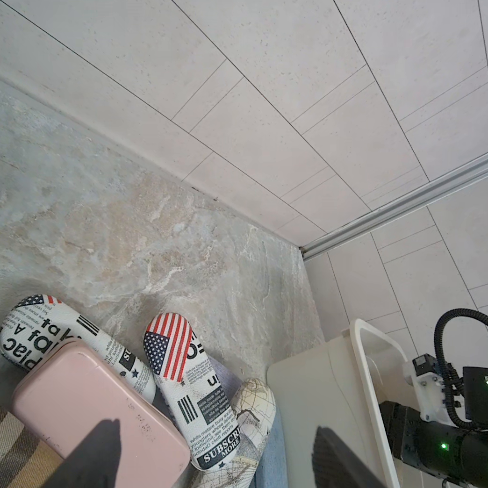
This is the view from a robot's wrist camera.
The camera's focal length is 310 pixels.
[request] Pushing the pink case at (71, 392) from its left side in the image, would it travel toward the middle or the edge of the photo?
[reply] The middle.
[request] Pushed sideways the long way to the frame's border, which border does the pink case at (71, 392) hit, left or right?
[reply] Right.
